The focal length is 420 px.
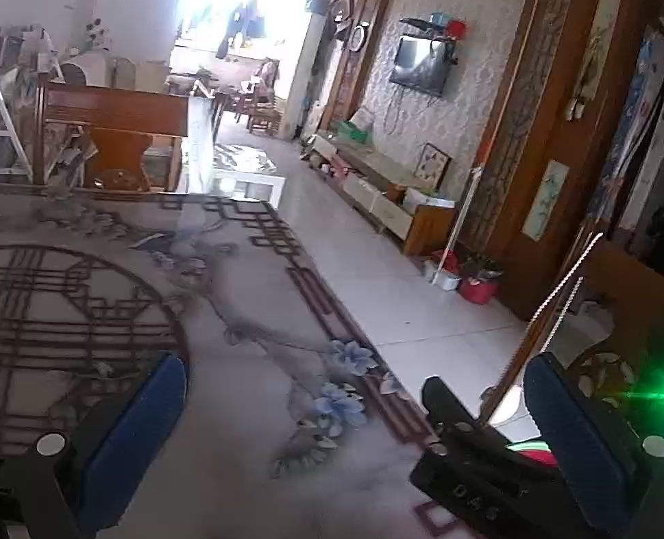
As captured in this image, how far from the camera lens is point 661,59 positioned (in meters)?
1.845

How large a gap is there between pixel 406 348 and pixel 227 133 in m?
3.376

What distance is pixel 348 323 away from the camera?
0.572m

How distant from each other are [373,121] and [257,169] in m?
1.957

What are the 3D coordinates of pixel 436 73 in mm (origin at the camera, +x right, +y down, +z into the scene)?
(807, -1529, 2973)

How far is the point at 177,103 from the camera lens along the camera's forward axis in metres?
0.766

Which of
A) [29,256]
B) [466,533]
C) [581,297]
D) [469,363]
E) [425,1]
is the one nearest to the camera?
[466,533]

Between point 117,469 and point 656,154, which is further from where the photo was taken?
point 656,154

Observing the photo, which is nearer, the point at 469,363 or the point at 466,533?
the point at 466,533

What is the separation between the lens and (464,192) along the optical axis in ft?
8.869

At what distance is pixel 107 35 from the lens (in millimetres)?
2773

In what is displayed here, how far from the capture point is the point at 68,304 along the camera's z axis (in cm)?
43.5

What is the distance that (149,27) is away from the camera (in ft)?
9.521

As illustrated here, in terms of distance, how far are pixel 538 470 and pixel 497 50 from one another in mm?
3009

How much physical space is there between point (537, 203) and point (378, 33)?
2.550 meters

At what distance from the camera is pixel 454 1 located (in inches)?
109.51

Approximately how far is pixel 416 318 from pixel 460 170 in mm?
1293

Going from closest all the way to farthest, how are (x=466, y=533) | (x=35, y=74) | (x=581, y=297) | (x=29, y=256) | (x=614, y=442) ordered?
(x=614, y=442), (x=466, y=533), (x=29, y=256), (x=35, y=74), (x=581, y=297)

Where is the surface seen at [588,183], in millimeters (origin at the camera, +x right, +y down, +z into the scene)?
(1468, -477, 2059)

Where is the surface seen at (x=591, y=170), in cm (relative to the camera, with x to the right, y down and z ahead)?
(146.8, -54.2, 202.0)

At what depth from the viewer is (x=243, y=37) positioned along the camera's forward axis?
4595 mm

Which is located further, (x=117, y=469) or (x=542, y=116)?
(x=542, y=116)

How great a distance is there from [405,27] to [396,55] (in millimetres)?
287
